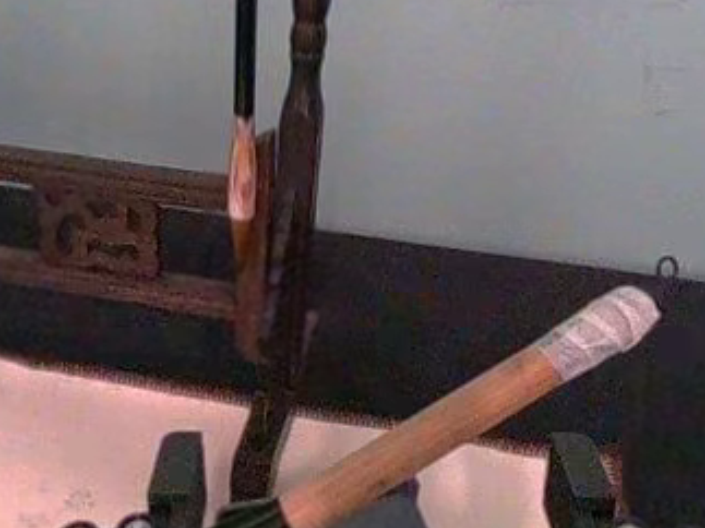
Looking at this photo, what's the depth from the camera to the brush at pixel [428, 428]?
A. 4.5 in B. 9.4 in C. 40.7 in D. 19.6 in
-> B.
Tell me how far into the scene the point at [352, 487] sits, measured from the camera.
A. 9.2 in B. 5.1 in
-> A.
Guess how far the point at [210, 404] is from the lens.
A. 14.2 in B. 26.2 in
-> A.
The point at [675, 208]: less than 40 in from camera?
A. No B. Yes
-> B.
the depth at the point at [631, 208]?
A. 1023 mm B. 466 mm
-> B.
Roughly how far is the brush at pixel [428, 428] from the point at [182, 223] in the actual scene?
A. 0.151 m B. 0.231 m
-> A.
